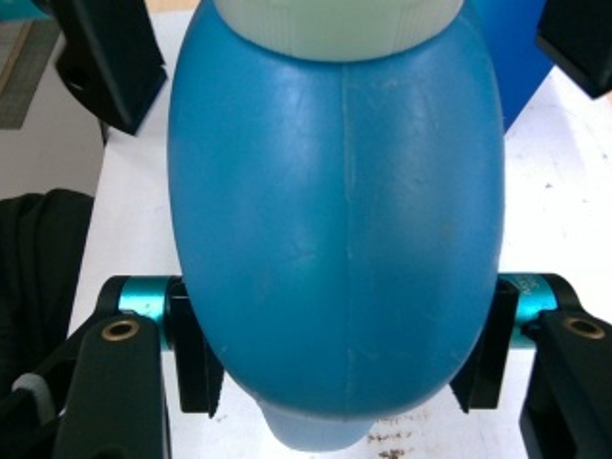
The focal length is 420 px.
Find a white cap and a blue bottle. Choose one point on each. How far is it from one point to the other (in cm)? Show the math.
White cap: at (335, 31), depth ≈ 4.2 cm
Blue bottle: at (335, 157), depth ≈ 4.7 cm
Gap across the image ≈ 1.2 cm
Depth gap = 4.7 - 4.2 = 0.5 cm
Distance = sqrt(gap across the image^2 + depth gap^2) = sqrt(1.2^2 + 0.5^2) = 1.3 cm
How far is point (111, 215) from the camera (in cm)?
37.3
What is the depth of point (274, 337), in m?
0.053
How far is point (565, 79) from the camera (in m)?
0.428
